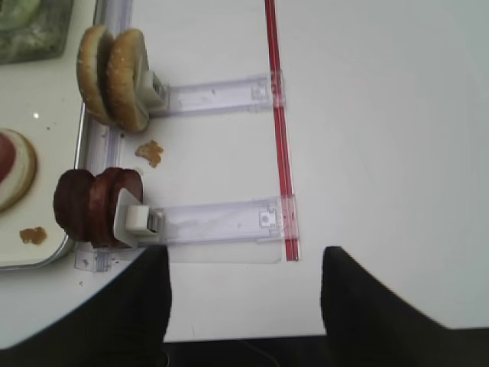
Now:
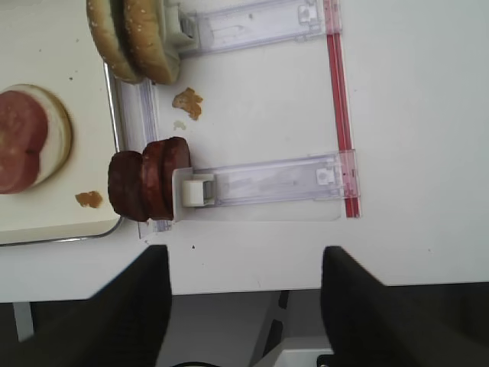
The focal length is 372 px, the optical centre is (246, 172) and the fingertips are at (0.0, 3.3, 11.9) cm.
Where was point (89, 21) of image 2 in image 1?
[76, 61]
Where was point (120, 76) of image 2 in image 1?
[92, 110]
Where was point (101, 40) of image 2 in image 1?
[83, 74]
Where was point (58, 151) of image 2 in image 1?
[16, 184]
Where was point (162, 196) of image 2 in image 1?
[106, 211]
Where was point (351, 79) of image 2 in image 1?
[292, 141]
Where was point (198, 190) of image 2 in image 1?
[142, 213]
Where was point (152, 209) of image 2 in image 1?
[93, 222]
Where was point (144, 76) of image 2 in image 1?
[115, 125]
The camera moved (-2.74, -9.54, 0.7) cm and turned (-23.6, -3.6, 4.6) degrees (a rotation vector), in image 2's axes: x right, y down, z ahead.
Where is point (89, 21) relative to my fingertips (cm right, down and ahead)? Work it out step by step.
In image 1: (76, 61)
Lens distortion: small
With the camera's turn undone = (76, 61) rotated by (23.6, 3.6, -4.6) degrees = (50, -117)
Shift in y = -117 - 21 = -138 px
Pixels from centre = -117 - 172 = -289 px
Depth = (focal length * move down - pixels from centre * move ahead) / shift = (372 * (-9.54) - (-289) * 0.7) / (-138) = (-3548.88 - (-202.3)) / (-138) = -3346.58 / (-138) = 24.3 cm
Right of the camera ~ -10.2 cm
Down from the camera ~ -9.7 cm
Offset = (right, down, depth) - fingertips = (-10.2, -9.7, 24.3) - (0.0, 3.3, 11.9) = (-10.2, -13.0, 12.4) cm
Between the fingers? no
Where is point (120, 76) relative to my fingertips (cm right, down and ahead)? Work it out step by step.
In image 1: (92, 110)
Lens distortion: small
With the camera's turn undone = (92, 110) rotated by (23.6, 3.6, -4.6) degrees = (84, -51)
Shift in y = -51 - 76 = -127 px
Pixels from centre = -51 - 172 = -223 px
Depth = (focal length * move down - pixels from centre * move ahead) / shift = (372 * (-9.54) - (-223) * 0.7) / (-127) = (-3548.88 - (-156.1)) / (-127) = -3392.78 / (-127) = 26.7 cm
Right of the camera = (x - centre x) * depth / focal length = (120 - 246) * 26.7 / 372 = -9.0 cm
Down from the camera = (y - centre y) * depth / focal length = (76 - 172) * 26.7 / 372 = -6.9 cm
Offset = (right, down, depth) - fingertips = (-9.0, -6.9, 26.7) - (0.0, 3.3, 11.9) = (-9.0, -10.2, 14.8) cm
Between the fingers? no
